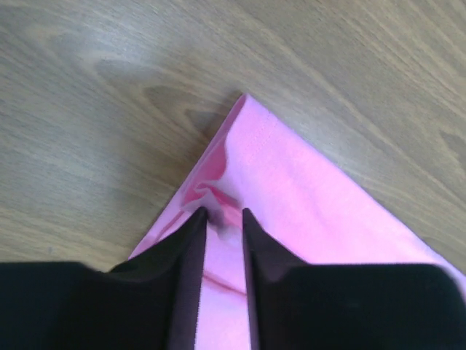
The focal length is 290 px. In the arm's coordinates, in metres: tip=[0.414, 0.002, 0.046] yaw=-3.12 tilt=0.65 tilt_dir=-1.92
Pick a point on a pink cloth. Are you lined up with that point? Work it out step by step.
Pink cloth: at (256, 165)
Where the gripper would land if lowered vertically: (217, 204)
Error right in the picture ≈ 0.025 m
Error up in the picture ≈ 0.019 m
Picture right, in the arm's axes = (cos(yaw), sin(yaw)) = (cos(-3.12), sin(-3.12)) = (-1.000, -0.022)
Picture up, in the arm's axes = (-sin(yaw), cos(yaw)) = (0.022, -1.000)
Move = error right · picture right + error up · picture up = 0.025 · (-1.000, -0.022) + 0.019 · (0.022, -1.000) = (-0.025, -0.020) m
Target = tip + move = (0.414, 0.002) + (-0.025, -0.020) = (0.389, -0.018) m
Length of the move = √((-0.025)² + (-0.020)²) = 0.032 m
Lined up (within 0.02 m)? 0.032 ≥ 0.02, so no
